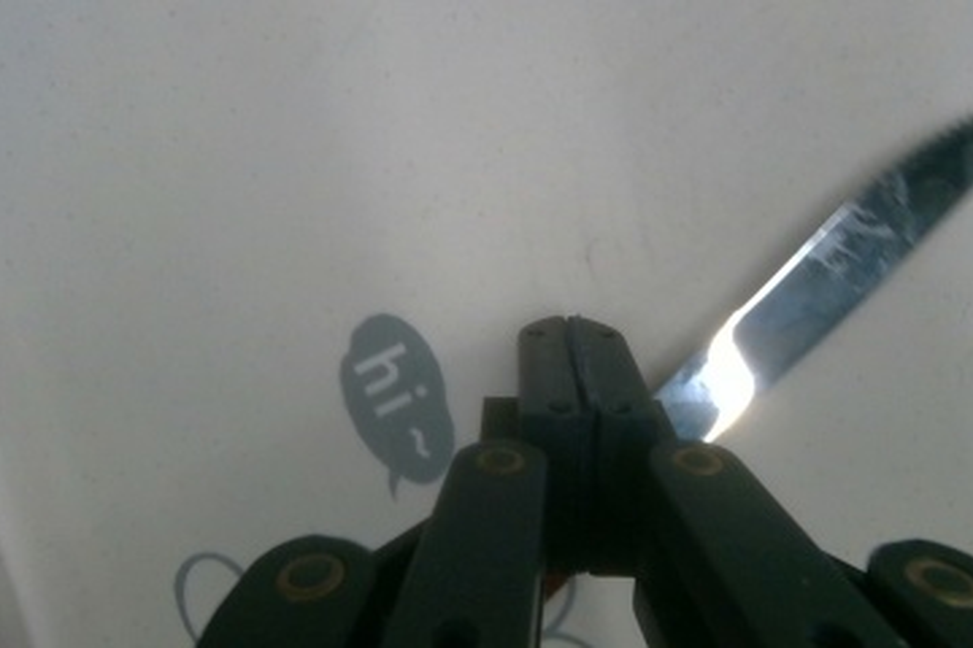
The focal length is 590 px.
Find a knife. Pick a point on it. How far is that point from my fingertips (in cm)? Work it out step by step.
Where the fingertips would meet: at (559, 358), depth ≈ 11.2 cm
Knife: at (863, 236), depth ≈ 11.2 cm
Forward = object depth - fingertip depth = 11.2 - 11.2 = 0.0 cm
Right of the fingertips ≈ 5.8 cm
Down from the fingertips ≈ -2.3 cm
Straight-line distance = √(forward² + right² + down²) = √(0.0² + 5.8² + (-2.3)²) = 6.2 cm
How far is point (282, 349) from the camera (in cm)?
10.8
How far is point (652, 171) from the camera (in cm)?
10.9
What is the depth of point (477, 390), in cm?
11.0
